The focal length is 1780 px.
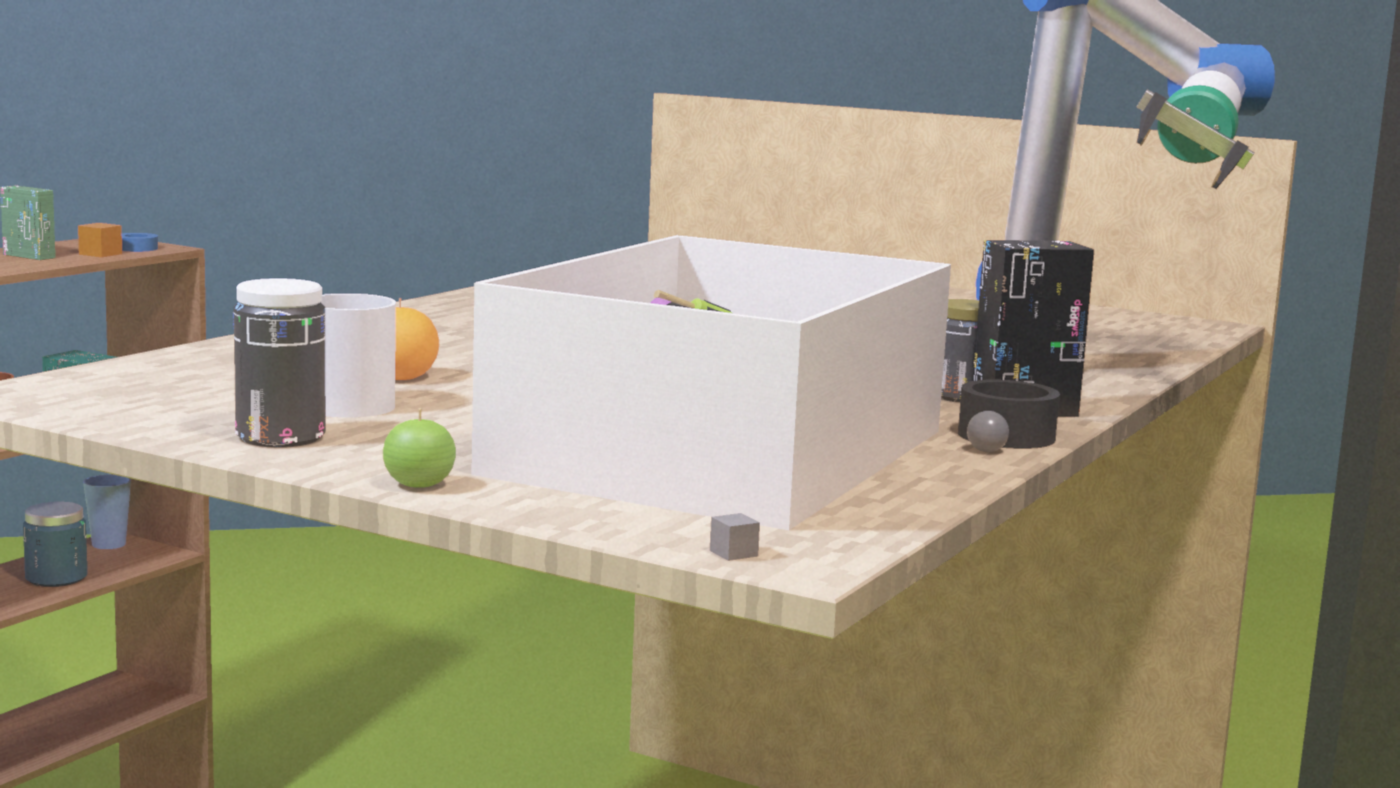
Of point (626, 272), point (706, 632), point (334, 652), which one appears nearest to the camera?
point (626, 272)

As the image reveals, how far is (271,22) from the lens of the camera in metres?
4.088

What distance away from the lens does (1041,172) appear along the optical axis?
2.033 metres

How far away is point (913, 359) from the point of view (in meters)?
1.686

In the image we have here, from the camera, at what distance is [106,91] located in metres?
4.030

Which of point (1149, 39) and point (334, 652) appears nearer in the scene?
point (1149, 39)

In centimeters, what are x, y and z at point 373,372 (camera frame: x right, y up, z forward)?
(-32.0, 2.1, 174.7)

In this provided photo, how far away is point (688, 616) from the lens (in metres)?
3.057

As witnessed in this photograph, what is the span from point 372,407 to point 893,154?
3.986 ft

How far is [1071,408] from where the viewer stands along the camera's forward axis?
1.882 m

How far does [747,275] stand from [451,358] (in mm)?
395

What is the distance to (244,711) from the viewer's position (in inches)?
128.41

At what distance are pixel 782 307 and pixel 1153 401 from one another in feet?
1.527

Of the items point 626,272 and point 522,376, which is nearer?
point 522,376

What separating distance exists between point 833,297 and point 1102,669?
3.727ft

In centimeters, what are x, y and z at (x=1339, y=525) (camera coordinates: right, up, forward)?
(38.9, -8.0, 108.5)

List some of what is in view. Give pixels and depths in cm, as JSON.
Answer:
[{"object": "box", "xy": [1035, 315], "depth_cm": 184.9}, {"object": "block", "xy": [734, 536], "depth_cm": 135.3}]

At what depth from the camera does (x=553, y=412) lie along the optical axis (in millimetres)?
1514
